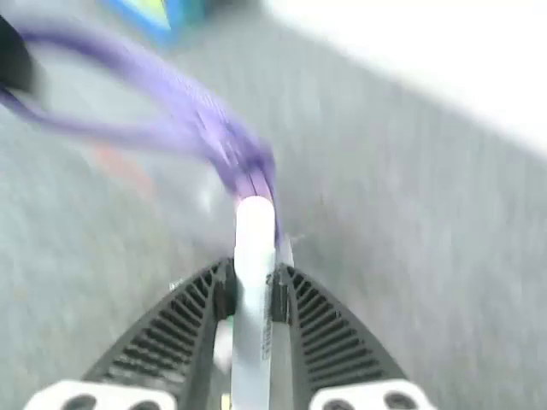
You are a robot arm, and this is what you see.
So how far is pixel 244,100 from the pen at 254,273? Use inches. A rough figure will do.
14 inches.

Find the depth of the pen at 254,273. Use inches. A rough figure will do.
5 inches.

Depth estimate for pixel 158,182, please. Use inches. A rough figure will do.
15 inches.

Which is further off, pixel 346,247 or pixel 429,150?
Pixel 429,150.

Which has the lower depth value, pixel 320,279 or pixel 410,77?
Pixel 320,279.

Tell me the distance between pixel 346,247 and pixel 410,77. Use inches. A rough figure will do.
10 inches.

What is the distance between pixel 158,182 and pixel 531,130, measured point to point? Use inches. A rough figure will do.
16 inches.

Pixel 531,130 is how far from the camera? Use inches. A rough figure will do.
16 inches.

